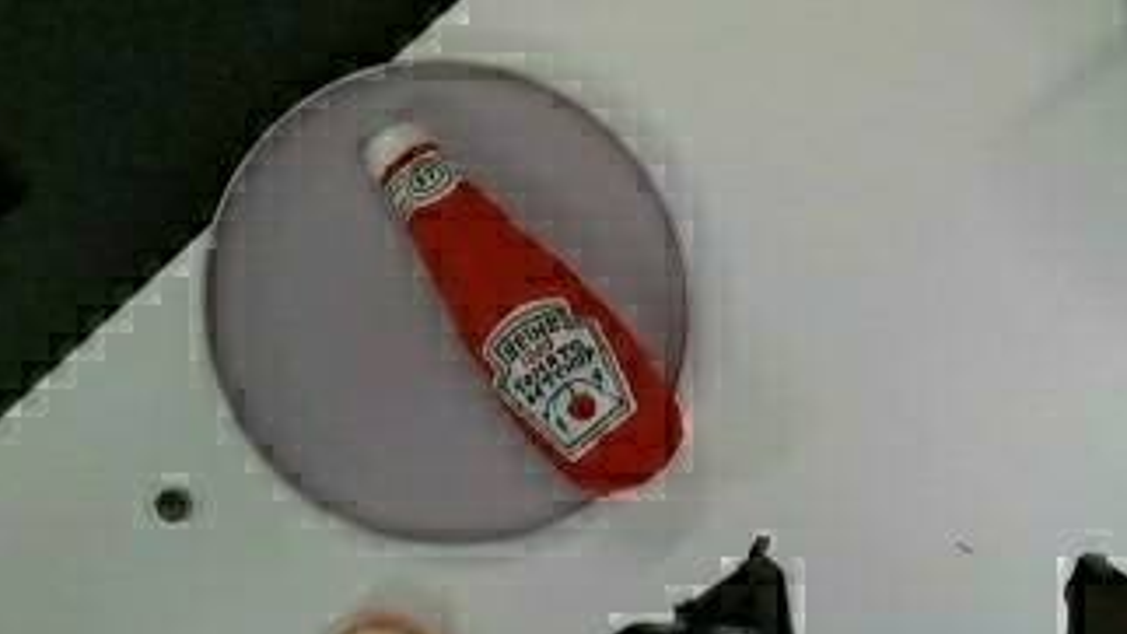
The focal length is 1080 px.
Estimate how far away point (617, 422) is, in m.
0.507
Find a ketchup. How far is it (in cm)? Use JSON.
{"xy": [523, 313], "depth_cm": 50.8}
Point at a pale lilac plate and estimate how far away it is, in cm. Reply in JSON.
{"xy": [313, 348], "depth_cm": 54.5}
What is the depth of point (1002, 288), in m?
0.571
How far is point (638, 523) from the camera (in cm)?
56.6
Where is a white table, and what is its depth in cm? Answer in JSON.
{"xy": [946, 260], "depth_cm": 56.7}
